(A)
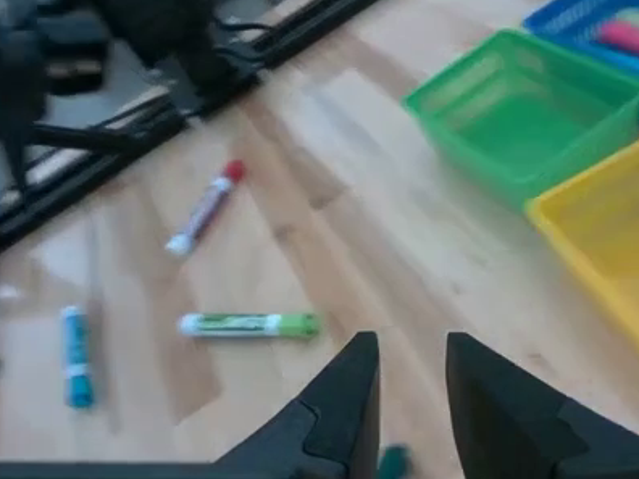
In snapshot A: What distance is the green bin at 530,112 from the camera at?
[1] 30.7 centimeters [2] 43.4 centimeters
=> 2
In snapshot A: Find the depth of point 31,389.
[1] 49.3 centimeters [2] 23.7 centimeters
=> 1
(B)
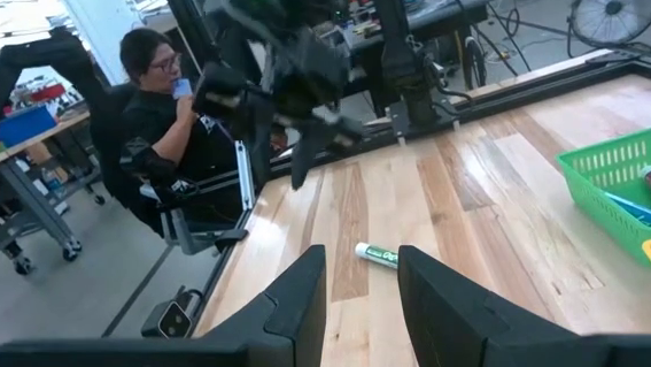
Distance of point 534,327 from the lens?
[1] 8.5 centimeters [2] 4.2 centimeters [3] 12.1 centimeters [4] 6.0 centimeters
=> 4
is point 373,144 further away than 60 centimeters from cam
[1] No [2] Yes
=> 2
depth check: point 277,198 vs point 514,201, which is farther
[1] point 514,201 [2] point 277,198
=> 2
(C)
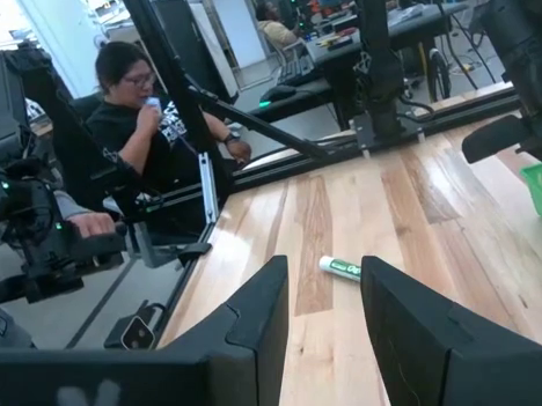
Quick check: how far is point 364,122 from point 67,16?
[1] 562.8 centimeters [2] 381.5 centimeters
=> 2
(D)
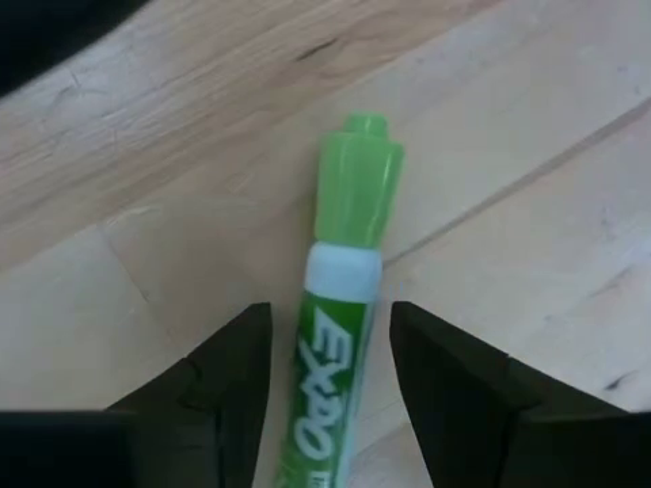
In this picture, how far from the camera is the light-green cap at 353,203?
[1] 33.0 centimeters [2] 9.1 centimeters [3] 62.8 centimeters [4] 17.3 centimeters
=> 2
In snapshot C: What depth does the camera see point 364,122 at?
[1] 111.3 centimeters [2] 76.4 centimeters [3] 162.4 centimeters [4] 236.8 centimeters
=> 2
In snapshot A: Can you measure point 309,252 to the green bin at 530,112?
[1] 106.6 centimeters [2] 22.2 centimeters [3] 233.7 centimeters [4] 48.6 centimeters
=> 2
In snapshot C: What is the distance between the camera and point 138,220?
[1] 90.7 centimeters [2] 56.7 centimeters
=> 1
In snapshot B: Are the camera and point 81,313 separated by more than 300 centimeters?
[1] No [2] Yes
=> 1
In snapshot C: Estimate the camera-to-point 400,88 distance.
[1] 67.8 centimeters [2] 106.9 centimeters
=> 1
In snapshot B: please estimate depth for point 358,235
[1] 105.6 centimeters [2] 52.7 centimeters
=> 2
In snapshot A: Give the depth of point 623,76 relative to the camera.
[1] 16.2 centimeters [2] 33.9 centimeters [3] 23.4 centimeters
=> 2
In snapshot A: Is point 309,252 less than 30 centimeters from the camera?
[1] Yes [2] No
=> 2
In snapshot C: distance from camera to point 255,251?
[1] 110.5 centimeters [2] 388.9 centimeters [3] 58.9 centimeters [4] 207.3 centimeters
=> 3
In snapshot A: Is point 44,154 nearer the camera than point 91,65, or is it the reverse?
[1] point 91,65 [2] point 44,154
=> 1
